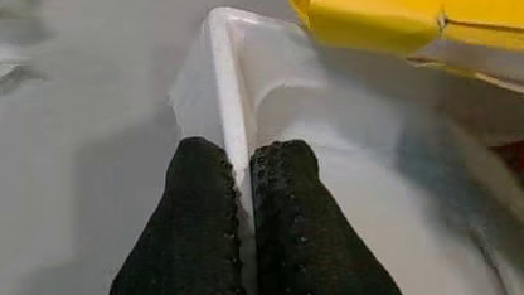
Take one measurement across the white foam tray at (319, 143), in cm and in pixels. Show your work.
Actual size ≈ 10.2 cm
Endpoints: (195, 45), (510, 294)
Size in the image = sqrt((510 - 195)^2 + (294 - 45)^2) = 402 px
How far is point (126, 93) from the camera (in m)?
0.156
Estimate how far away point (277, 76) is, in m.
0.137
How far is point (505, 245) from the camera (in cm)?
13.3
